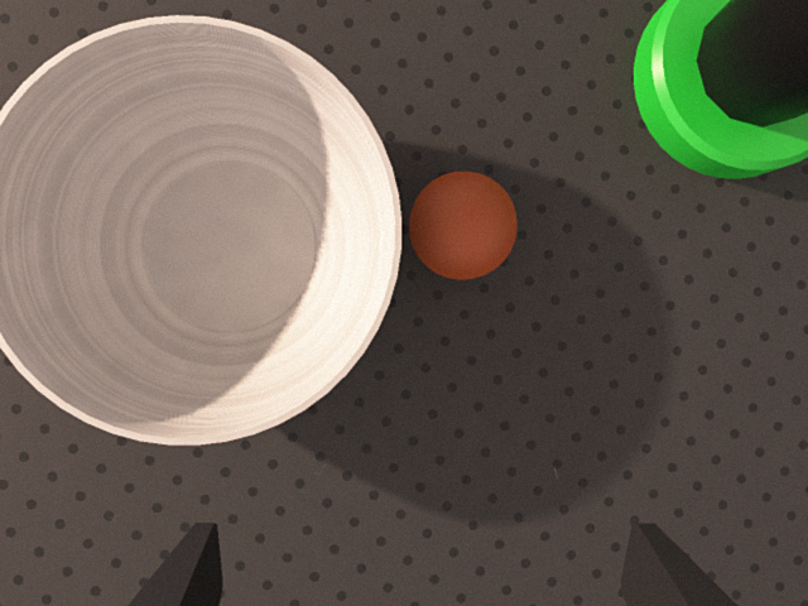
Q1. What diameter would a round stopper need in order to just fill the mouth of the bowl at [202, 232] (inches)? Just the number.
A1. 5.3

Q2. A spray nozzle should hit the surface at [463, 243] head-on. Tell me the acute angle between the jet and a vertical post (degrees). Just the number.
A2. 25

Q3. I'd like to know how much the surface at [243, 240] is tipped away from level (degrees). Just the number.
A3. 0

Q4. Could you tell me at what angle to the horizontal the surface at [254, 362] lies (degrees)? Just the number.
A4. 44

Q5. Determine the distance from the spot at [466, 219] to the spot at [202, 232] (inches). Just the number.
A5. 4.4

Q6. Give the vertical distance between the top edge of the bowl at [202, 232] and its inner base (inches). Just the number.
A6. 2.2

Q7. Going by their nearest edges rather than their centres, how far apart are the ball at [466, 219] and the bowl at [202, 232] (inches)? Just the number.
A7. 0.5

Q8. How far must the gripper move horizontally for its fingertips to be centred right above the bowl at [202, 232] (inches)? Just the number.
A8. 3.9

